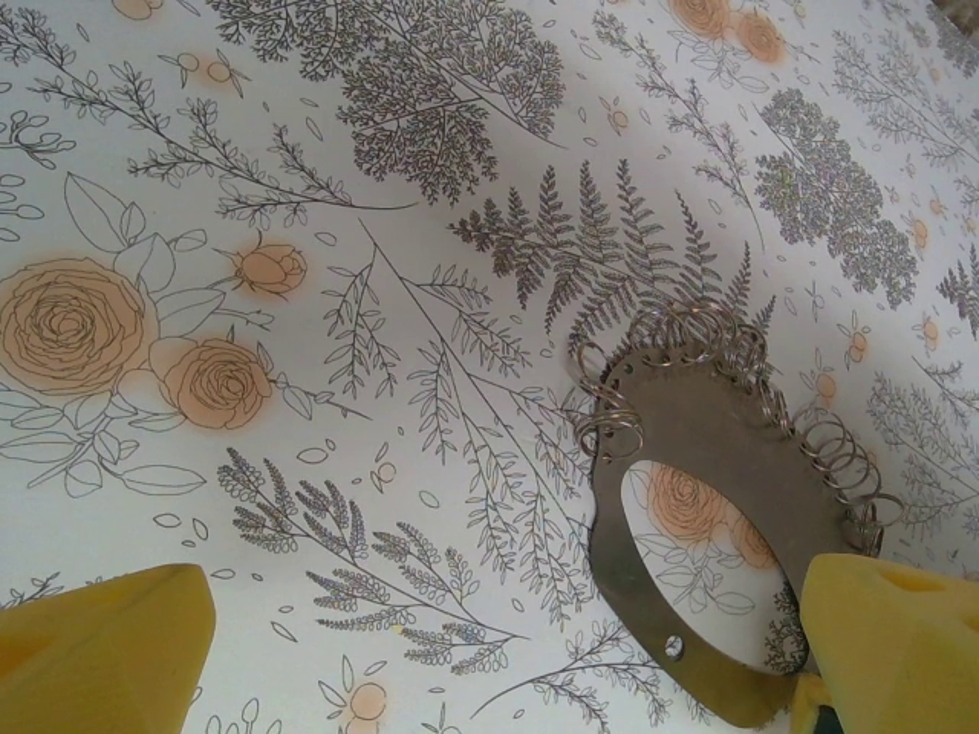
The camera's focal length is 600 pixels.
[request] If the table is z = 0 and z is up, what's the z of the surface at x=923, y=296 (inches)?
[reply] 0.0
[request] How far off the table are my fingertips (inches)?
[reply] 4.0
